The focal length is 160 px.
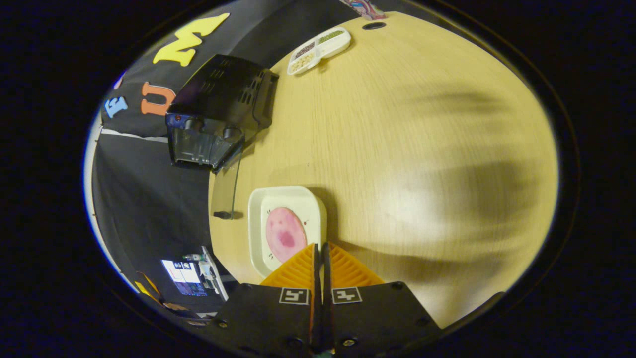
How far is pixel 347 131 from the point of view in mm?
162

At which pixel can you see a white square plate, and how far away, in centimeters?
[280, 195], 20.4 centimeters

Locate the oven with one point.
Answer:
(218, 112)

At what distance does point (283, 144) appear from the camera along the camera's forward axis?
0.241m

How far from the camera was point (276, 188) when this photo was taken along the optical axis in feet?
0.628

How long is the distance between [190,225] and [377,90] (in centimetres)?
144.7

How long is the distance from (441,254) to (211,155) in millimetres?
580

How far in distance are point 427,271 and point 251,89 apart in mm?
410

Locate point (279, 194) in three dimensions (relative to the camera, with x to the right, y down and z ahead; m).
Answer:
(-0.051, 0.018, 0.204)

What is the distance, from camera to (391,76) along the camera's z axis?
126 millimetres

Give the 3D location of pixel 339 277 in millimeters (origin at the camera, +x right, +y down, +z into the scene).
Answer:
(14, 71, 88)

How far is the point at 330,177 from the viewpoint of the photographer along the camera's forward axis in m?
0.172

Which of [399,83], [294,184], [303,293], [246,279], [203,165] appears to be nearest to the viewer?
[303,293]

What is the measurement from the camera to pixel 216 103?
20.0cm

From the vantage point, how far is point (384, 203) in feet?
0.423

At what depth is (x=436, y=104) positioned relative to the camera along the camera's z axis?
0.097m

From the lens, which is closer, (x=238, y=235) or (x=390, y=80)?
(x=390, y=80)

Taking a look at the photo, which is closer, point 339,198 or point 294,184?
point 339,198

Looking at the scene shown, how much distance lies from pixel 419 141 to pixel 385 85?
0.083 meters
